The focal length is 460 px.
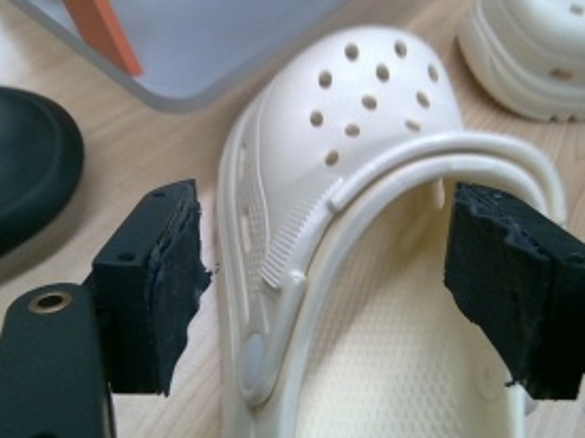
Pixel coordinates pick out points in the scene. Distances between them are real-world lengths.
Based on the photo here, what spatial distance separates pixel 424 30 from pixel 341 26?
6.6 cm

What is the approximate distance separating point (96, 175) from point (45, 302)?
157 mm

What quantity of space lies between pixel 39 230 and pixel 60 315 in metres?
0.135

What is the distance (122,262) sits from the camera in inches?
2.78

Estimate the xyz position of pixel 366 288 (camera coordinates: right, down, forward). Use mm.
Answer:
(29, 27, 185)

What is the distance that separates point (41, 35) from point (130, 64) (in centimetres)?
6.6

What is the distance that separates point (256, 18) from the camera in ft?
0.942

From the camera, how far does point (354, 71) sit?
0.194 meters

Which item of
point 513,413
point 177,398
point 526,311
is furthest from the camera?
point 177,398

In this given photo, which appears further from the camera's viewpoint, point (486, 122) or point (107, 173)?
point (486, 122)

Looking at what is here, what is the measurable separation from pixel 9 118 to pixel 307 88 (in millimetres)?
126

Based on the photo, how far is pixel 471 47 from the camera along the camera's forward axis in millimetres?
300

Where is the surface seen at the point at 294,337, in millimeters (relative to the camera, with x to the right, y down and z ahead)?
(0, 30, 118)

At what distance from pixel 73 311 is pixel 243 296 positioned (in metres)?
0.108

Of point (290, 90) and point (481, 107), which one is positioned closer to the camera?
point (290, 90)

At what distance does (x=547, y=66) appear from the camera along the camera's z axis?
278 millimetres

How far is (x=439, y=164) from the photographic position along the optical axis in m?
0.128

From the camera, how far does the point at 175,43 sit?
0.259 meters

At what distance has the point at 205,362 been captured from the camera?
0.182 m

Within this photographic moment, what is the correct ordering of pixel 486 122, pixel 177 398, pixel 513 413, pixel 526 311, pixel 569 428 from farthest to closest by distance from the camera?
pixel 486 122 > pixel 569 428 > pixel 177 398 > pixel 513 413 > pixel 526 311

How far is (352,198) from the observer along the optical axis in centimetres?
12.7

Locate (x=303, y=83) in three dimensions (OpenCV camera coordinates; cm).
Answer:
(0.4, -5.6, 19.0)

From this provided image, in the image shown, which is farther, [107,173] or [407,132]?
[107,173]
